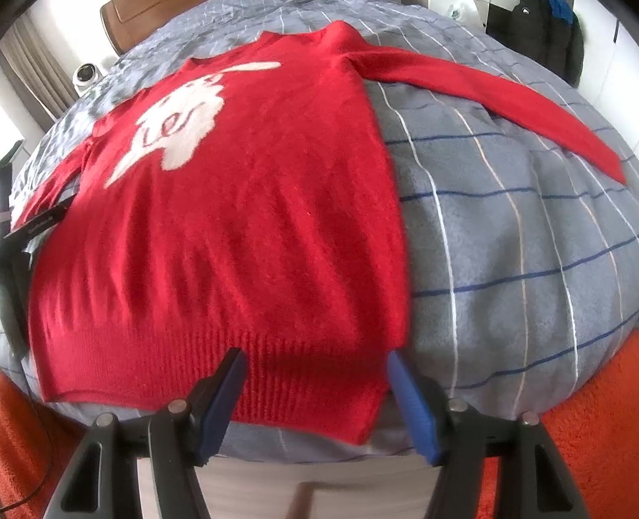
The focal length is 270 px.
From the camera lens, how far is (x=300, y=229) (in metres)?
0.134

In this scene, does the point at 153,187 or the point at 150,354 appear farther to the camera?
the point at 153,187

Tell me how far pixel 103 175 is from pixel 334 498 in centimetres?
72.4

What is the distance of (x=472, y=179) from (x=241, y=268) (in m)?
0.143

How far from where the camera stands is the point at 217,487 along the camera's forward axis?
18.16 inches

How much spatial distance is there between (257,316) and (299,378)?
1.43 inches

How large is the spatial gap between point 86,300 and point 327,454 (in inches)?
7.76

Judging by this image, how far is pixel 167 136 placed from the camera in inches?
7.59

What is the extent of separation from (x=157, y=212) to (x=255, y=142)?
79mm

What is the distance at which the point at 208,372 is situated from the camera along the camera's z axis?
122mm

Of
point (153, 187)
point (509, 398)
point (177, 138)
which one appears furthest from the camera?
point (177, 138)

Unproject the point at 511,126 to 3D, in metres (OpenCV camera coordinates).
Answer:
(0.176, -0.128, 0.177)

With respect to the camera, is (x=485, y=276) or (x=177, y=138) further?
(x=177, y=138)

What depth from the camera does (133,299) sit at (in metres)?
0.133

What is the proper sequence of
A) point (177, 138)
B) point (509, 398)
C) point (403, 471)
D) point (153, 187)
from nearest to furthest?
1. point (509, 398)
2. point (153, 187)
3. point (177, 138)
4. point (403, 471)

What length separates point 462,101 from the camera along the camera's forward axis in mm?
190

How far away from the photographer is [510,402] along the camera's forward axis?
109 mm

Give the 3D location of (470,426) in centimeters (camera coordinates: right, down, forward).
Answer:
(4.5, 4.8, 5.8)

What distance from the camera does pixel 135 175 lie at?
0.169 m

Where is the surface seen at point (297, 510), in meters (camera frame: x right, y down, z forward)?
(-0.040, 0.462, 0.329)

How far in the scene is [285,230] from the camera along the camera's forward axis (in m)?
0.135

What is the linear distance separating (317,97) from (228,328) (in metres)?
0.180

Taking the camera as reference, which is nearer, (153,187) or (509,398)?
(509,398)
